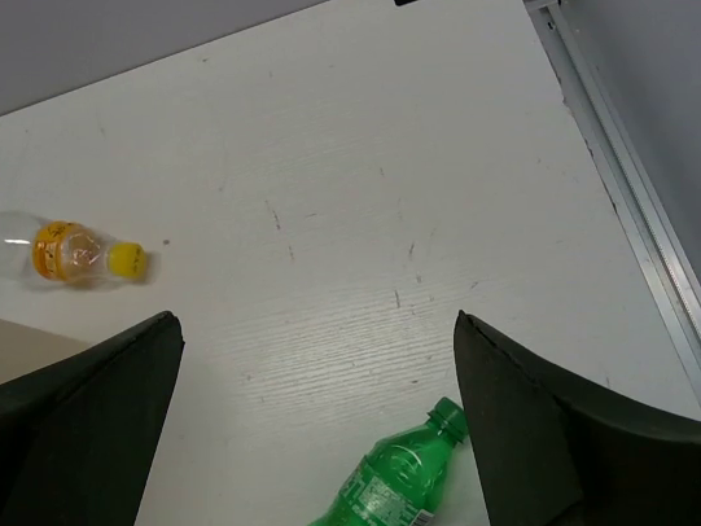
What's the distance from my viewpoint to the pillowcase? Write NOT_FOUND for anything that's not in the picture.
NOT_FOUND

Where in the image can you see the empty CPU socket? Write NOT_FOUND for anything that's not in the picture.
NOT_FOUND

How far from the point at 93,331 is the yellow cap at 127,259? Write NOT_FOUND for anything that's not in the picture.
0.084 metres

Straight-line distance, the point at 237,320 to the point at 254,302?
0.022 metres

